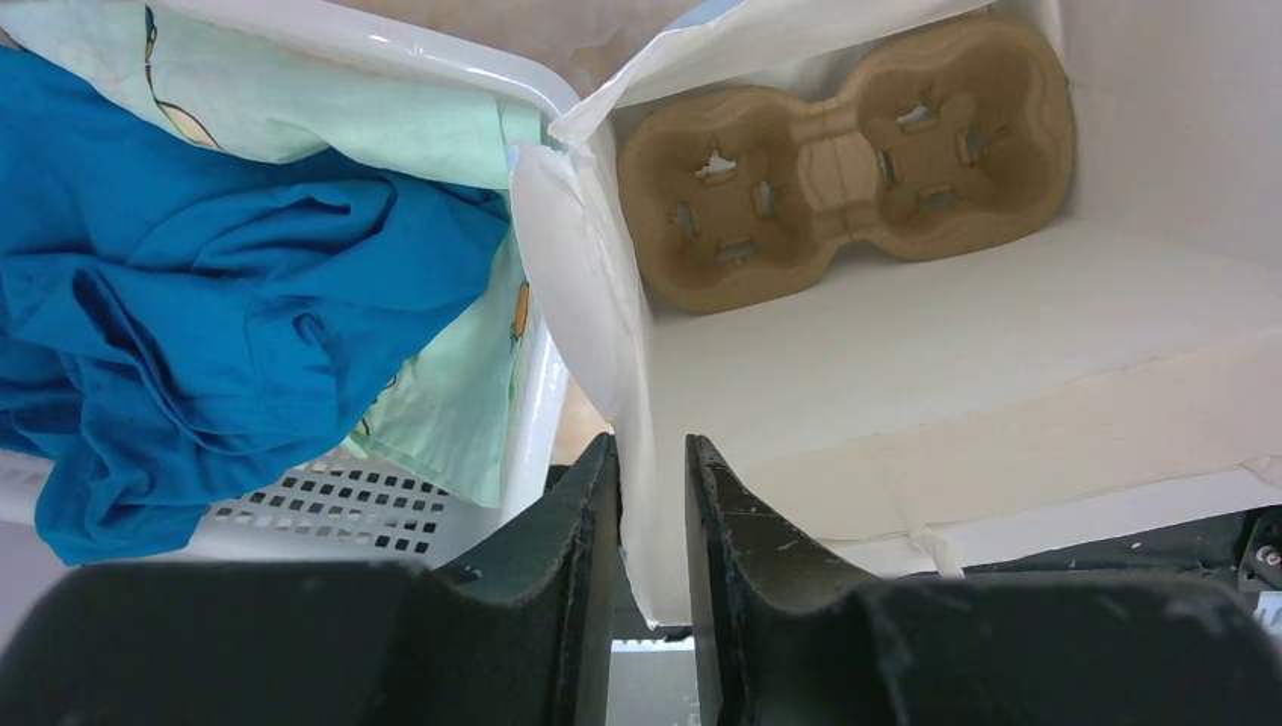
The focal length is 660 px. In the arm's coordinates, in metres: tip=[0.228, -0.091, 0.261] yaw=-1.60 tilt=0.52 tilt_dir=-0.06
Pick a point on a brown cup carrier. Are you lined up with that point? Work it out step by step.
Brown cup carrier: at (919, 165)
Where the gripper would land: (651, 448)
Gap right in the image ≈ 0.110 m
Gap up in the image ≈ 0.055 m
Image right, in the arm's axes = (cos(yaw), sin(yaw)) = (cos(-1.60), sin(-1.60)) = (-0.029, -1.000)
Image up, in the arm's axes = (-sin(yaw), cos(yaw)) = (1.000, -0.029)
Move = gap right × image right + gap up × image up = 0.110 × (-0.029, -1.000) + 0.055 × (1.000, -0.029) = (0.052, -0.112) m
Target = tip + move = (0.228, -0.091) + (0.052, -0.112) = (0.280, -0.203) m
Distance to move = √(0.052² + (-0.112)²) = 0.123 m
Lined up (within 0.02 m)? 0.123 ≥ 0.02, so no
